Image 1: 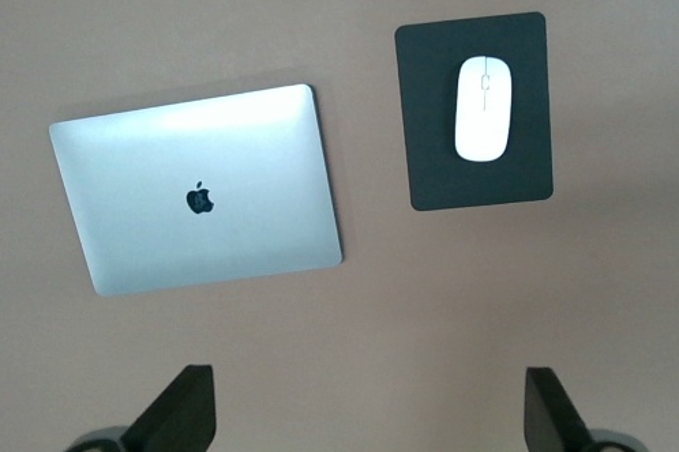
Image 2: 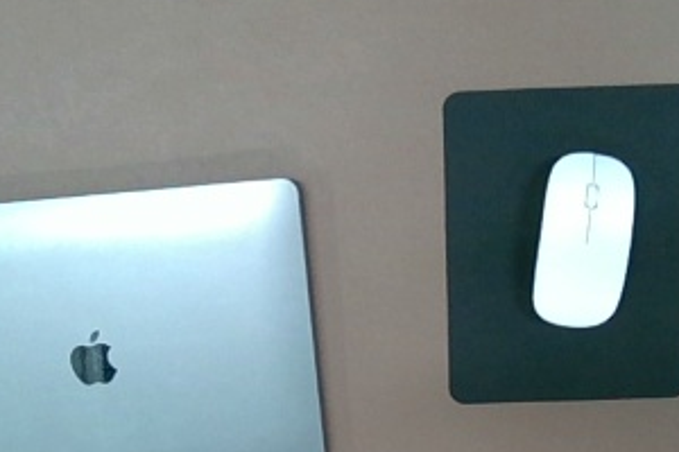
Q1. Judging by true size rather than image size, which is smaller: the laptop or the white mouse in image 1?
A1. the white mouse

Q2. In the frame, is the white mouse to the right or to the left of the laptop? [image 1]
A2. right

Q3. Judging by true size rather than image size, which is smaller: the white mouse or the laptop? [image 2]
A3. the white mouse

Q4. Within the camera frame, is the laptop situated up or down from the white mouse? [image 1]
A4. down

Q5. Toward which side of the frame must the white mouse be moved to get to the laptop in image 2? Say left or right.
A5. left

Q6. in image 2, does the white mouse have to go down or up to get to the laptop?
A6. down

